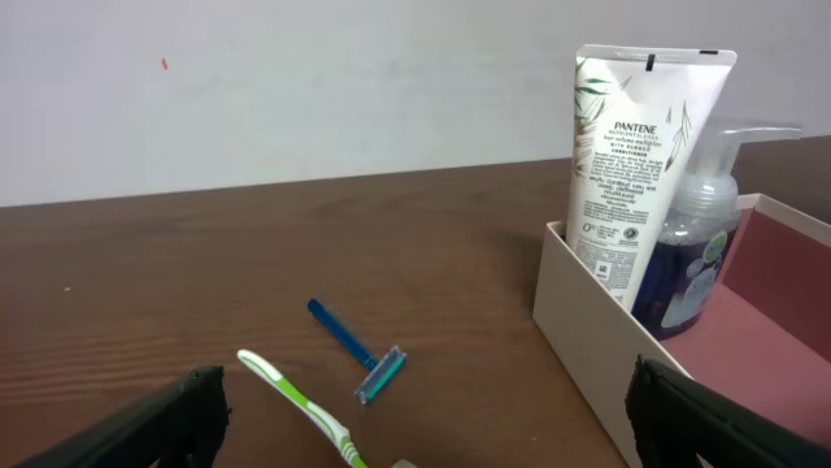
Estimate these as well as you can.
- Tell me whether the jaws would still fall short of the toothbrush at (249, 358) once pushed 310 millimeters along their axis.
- No
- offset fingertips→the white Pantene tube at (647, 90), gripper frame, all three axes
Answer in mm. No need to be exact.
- 123 millimeters to the right, 43 millimeters up, 166 millimeters forward
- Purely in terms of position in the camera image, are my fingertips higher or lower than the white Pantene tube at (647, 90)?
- Lower
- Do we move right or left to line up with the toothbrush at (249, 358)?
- Left
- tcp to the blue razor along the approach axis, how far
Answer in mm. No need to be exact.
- 157 millimeters
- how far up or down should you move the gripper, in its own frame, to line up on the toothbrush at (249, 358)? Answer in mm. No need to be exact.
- 145 millimeters down
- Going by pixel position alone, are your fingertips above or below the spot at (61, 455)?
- Above
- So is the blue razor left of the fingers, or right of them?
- Left
